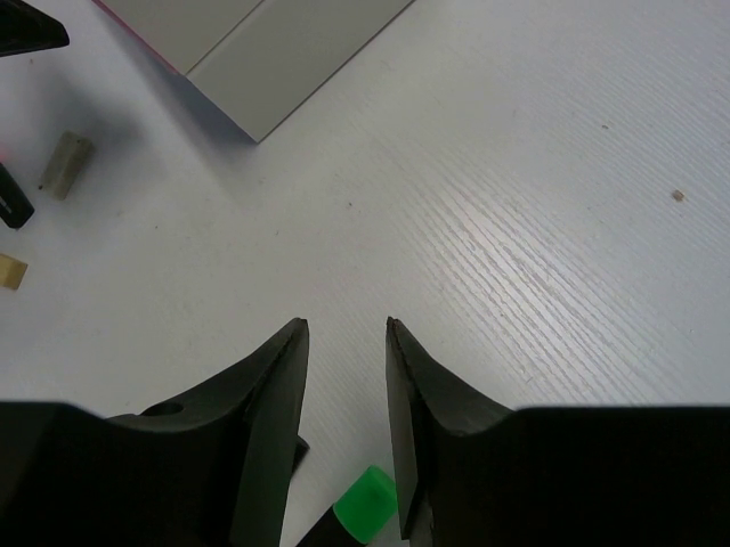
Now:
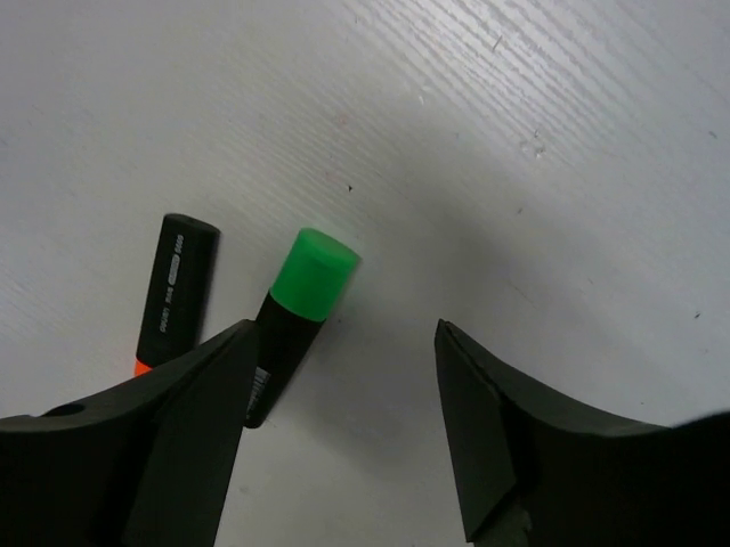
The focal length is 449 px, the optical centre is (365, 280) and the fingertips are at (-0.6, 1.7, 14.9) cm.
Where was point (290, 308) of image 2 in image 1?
[345, 525]
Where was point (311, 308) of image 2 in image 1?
[360, 530]
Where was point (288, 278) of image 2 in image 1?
[349, 500]
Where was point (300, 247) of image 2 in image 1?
[365, 480]
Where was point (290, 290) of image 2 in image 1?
[348, 510]
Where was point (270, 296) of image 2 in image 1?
[332, 510]
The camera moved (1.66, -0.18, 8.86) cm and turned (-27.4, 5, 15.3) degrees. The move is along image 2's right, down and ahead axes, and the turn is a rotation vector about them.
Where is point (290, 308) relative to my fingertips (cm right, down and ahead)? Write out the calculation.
Same point in image 1: (345, 525)
Lens distortion: small
Without the rotation = (345, 525) rotated by (27.4, -5, -15.3) degrees = (341, 294)
Disparity in x = 341 - 290 = 51 px
Pixels from centre = 341 - 365 = -24 px
Depth = (focal length * move right - pixels from centre * move ahead) / disparity = (449 * 1.66 - (-24) * 8.86) / 51 = (745.34 - (-212.64)) / 51 = 957.98 / 51 = 18.8 cm
Right of the camera = (x - centre x) * depth / focal length = (290 - 365) * 18.8 / 449 = -3.1 cm
Down from the camera = (y - centre y) * depth / focal length = (308 - 280) * 18.8 / 449 = 1.2 cm
Offset = (right, down, depth) - fingertips = (-3.1, 1.2, 18.8) - (-0.6, 1.7, 14.9) = (-2.5, -0.5, 3.9) cm
Between the fingers? no
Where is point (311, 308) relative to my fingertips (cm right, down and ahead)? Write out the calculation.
Same point in image 1: (360, 530)
Lens distortion: small
Without the rotation = (360, 530) rotated by (27.4, -5, -15.3) degrees = (355, 294)
Disparity in x = 355 - 311 = 44 px
Pixels from centre = 355 - 365 = -10 px
Depth = (focal length * move right - pixels from centre * move ahead) / disparity = (449 * 1.66 - (-10) * 8.86) / 44 = (745.34 - (-88.6)) / 44 = 833.94 / 44 = 19.0 cm
Right of the camera = (x - centre x) * depth / focal length = (311 - 365) * 19.0 / 449 = -2.3 cm
Down from the camera = (y - centre y) * depth / focal length = (308 - 280) * 19.0 / 449 = 1.2 cm
Offset = (right, down, depth) - fingertips = (-2.3, 1.2, 19.0) - (-0.6, 1.7, 14.9) = (-1.7, -0.5, 4.1) cm
Between the fingers? no
